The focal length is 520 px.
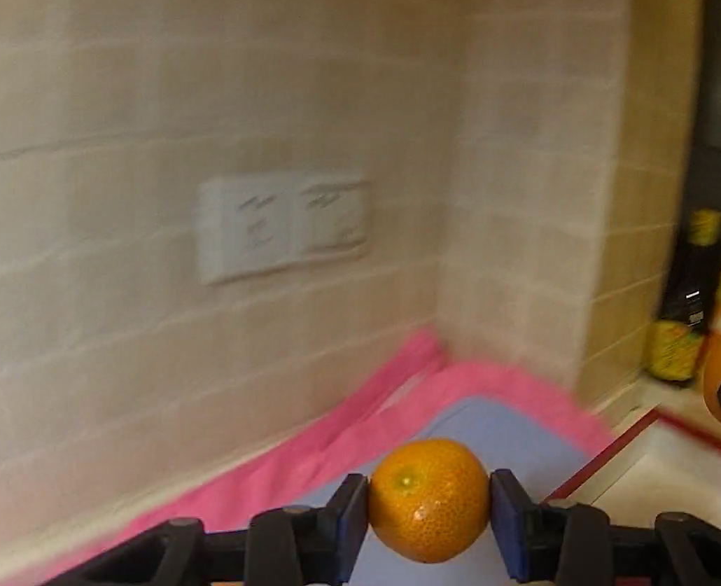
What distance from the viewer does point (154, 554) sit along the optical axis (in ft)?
0.273

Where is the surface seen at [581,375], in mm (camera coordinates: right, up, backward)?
(251, -91, -550)

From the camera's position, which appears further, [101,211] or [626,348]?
[626,348]

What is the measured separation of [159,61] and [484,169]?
37.7cm

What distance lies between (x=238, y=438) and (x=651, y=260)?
558 mm

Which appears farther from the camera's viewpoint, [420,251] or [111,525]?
[420,251]

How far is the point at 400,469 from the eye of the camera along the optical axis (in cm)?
13.8

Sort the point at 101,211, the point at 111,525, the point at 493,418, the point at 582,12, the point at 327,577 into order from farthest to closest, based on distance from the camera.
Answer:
the point at 493,418
the point at 582,12
the point at 111,525
the point at 101,211
the point at 327,577

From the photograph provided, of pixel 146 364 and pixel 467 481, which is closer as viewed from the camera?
pixel 467 481

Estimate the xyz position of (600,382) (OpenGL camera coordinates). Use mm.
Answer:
(303, -110, -604)

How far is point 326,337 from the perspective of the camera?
0.546m

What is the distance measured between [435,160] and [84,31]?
0.405 m

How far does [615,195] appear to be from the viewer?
49.0 centimetres

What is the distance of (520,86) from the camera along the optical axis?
52.4 cm

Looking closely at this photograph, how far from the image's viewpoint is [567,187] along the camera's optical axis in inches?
19.97

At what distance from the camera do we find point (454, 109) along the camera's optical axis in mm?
582

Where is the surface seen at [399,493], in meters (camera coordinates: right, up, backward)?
(0.010, -0.053, -0.131)

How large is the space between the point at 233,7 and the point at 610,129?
1.202 ft

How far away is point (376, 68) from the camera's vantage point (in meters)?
0.492

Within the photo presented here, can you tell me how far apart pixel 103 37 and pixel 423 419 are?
501mm

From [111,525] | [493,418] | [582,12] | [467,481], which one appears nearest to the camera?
[467,481]

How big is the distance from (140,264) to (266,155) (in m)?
0.142

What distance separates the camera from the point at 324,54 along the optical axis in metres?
0.448
